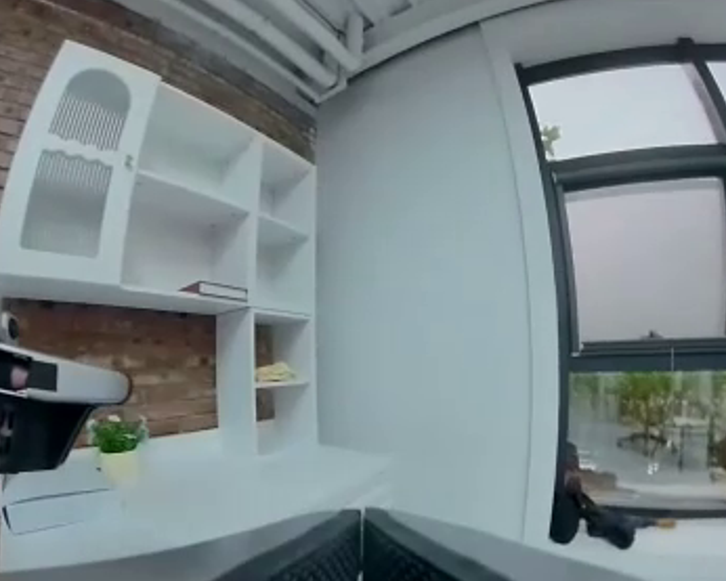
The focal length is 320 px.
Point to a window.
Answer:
[659,324]

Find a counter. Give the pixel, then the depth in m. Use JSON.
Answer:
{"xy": [231, 489], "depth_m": 0.658}

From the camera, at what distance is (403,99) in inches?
62.08

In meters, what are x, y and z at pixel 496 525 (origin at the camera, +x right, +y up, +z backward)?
(0.511, -0.859, -0.927)

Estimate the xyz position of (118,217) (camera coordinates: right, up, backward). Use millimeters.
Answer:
(-594, 203, -675)

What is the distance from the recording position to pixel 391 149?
5.070 ft

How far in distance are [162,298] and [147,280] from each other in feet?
0.673

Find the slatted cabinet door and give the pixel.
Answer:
(74, 175)

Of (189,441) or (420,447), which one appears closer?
(189,441)

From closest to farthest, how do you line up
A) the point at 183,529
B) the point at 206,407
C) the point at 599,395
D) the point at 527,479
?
the point at 183,529
the point at 527,479
the point at 206,407
the point at 599,395

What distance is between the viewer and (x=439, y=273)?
128.3cm

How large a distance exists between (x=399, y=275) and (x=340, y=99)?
4.001 feet

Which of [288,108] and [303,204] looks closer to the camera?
[303,204]

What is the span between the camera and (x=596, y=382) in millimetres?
1227

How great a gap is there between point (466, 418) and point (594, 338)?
742 millimetres

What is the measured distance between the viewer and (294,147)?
1742mm

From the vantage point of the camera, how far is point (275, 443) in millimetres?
1131

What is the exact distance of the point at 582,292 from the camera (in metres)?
1.316

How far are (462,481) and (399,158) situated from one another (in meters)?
1.454

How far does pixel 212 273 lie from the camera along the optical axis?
1.124m
